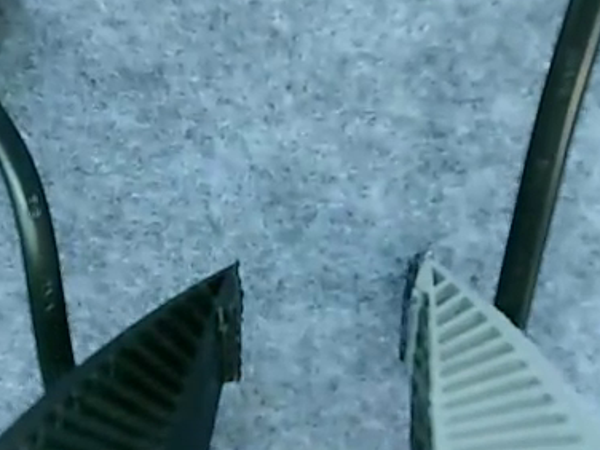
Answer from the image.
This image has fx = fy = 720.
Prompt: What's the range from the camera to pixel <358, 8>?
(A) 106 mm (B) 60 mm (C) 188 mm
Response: A

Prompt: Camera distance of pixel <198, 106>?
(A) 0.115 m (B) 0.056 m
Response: A

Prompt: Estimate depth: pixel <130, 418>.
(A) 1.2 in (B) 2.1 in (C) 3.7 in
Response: C

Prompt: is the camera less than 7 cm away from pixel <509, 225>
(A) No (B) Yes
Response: A

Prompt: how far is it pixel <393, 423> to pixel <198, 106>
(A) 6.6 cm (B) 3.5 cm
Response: A

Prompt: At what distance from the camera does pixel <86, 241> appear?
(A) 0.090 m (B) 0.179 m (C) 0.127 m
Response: C

